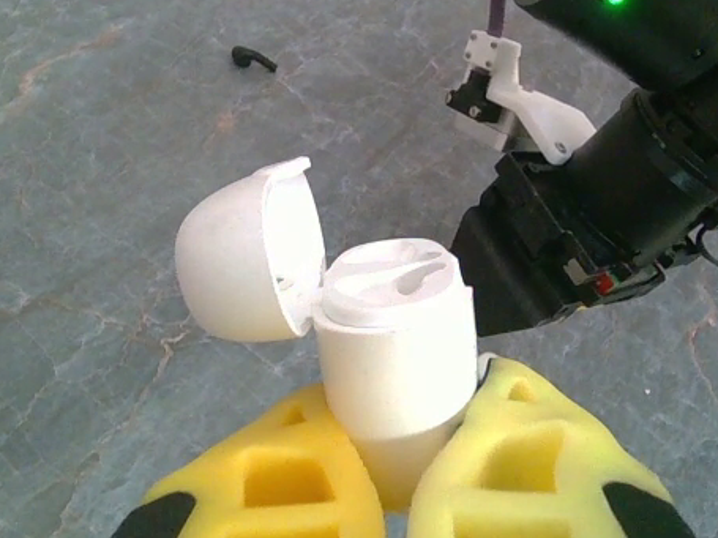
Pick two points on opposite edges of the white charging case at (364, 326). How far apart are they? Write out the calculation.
Actual span ~ 4.1 cm
Edges: (223, 188), (458, 419)
Span in the image = sqrt((458 - 223)**2 + (419 - 188)**2) = 330 px
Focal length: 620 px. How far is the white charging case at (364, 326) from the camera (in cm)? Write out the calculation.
Distance = focal length * actual span / span in the image = 620 * 4.1 / 330 = 7.7 cm
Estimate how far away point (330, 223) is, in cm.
37.1
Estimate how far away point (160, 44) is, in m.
0.418
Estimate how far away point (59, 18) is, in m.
0.399
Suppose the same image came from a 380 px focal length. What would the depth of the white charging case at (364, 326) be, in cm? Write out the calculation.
Distance = focal length * actual span / span in the image = 380 * 4.1 / 330 = 4.7 cm
